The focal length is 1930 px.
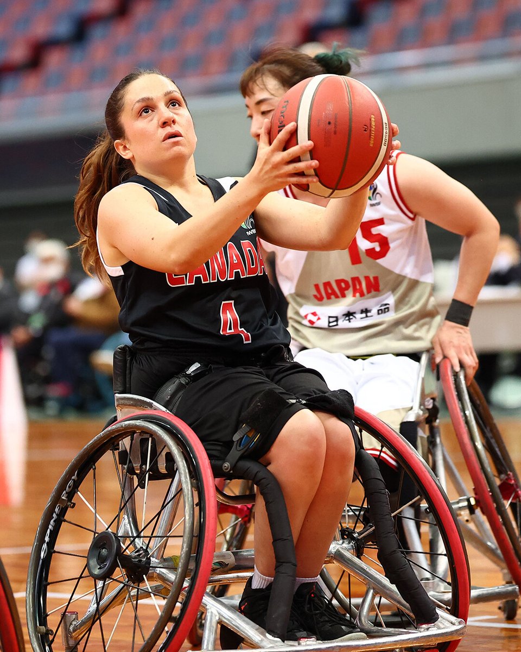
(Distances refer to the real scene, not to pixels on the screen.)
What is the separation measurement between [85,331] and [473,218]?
14.0m

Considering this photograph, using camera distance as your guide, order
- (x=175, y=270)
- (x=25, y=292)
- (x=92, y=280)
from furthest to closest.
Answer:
(x=25, y=292) > (x=92, y=280) > (x=175, y=270)

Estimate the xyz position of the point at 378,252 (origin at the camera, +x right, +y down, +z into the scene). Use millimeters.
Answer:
(337, -209, 5523)

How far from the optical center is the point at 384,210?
5.45 metres

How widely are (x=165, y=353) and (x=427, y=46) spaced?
55.1ft

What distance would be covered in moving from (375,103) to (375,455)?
106 centimetres

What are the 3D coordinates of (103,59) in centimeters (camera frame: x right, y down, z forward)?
(-201, -341, 2480)

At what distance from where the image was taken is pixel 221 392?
387 centimetres

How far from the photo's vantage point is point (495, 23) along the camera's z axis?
63.8 feet

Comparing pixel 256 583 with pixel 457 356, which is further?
pixel 457 356

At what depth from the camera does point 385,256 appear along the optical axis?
5527mm

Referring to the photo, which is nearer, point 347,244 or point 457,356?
point 347,244

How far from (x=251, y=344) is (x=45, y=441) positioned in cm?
1064

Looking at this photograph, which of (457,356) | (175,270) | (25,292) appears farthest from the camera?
(25,292)

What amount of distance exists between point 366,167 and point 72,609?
1.96m

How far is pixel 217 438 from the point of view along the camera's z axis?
3.80 meters

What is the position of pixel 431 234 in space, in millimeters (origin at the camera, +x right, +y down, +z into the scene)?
(1849, -991, 20953)

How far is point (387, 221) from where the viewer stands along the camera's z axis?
5.50m

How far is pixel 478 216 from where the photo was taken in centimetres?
527

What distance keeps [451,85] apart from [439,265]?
2690 mm

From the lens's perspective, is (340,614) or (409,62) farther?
(409,62)

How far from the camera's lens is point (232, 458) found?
3666 mm

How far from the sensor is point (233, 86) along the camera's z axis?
68.4 ft
